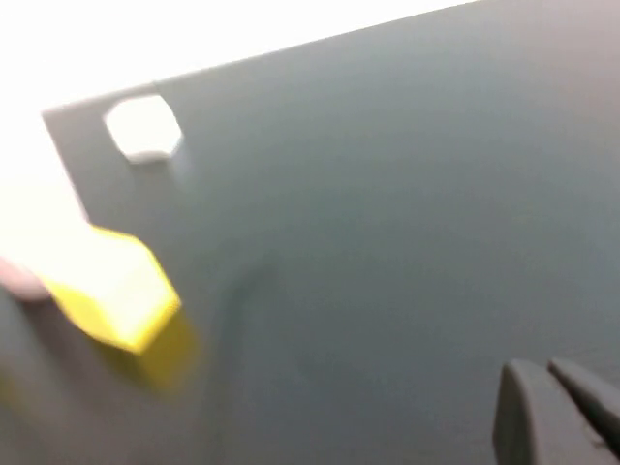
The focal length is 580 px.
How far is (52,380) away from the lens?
0.289m

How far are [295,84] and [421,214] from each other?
222 millimetres

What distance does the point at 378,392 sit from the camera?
0.228 metres

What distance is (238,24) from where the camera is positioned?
563 mm

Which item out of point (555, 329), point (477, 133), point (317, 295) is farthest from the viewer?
point (477, 133)

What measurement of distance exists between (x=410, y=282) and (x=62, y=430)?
0.555ft

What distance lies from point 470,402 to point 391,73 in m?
0.294

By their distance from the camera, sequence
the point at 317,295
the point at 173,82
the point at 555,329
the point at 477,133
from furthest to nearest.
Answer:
the point at 173,82 > the point at 477,133 > the point at 317,295 > the point at 555,329

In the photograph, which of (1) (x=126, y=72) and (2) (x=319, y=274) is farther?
(1) (x=126, y=72)

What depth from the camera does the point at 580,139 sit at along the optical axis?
0.314m

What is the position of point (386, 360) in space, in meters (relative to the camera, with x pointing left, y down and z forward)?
(-0.034, 0.049, 0.238)

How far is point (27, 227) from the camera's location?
0.310 m

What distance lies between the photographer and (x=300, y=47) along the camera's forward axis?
546 millimetres

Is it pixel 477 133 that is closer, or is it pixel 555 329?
pixel 555 329

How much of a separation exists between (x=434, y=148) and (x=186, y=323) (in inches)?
6.91

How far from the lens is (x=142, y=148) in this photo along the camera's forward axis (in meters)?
0.435

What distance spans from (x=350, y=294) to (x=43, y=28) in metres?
0.434

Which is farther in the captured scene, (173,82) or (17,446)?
(173,82)

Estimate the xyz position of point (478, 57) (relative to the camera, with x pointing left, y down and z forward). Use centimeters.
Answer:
(-12.5, -13.0, 42.0)

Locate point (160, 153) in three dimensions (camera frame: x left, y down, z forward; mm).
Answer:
(106, -64, 436)

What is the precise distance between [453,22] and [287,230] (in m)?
0.265

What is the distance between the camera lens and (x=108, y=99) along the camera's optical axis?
57.4 cm

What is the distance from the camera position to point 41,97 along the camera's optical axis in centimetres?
57.9
